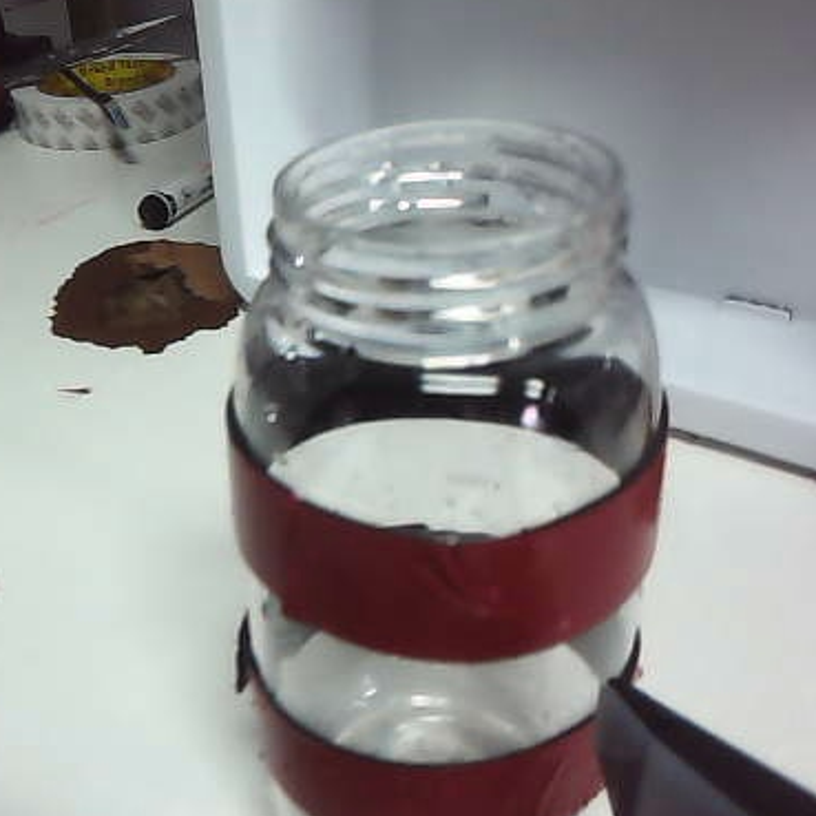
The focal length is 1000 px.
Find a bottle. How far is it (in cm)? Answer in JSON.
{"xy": [445, 410], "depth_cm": 12.4}
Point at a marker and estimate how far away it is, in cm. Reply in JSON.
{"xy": [175, 200], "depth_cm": 47.9}
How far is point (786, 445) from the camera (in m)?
0.28
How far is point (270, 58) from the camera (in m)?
0.34
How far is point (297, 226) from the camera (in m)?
0.13
